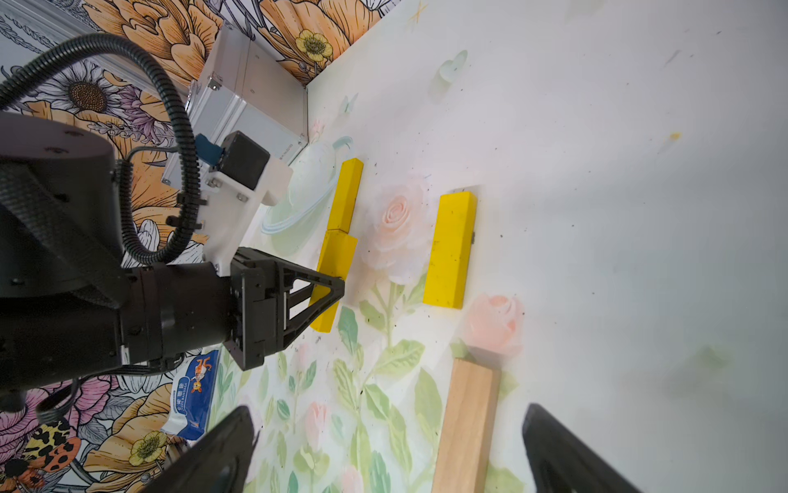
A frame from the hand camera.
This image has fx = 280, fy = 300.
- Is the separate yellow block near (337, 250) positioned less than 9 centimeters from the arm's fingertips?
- no
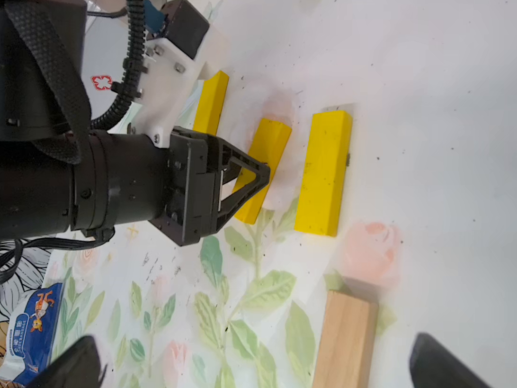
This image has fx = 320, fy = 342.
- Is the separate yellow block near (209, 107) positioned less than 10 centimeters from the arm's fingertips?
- no
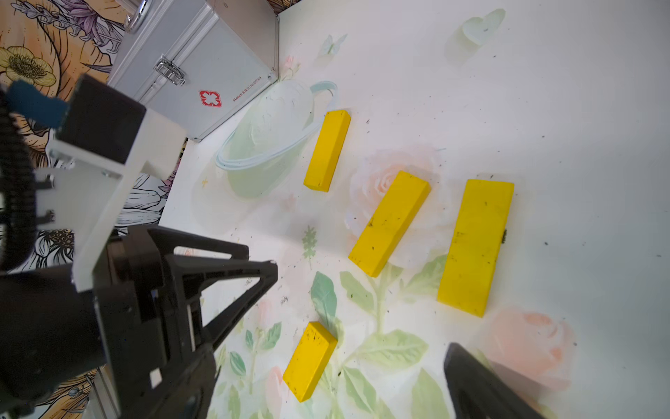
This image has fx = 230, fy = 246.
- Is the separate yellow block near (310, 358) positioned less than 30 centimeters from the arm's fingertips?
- yes
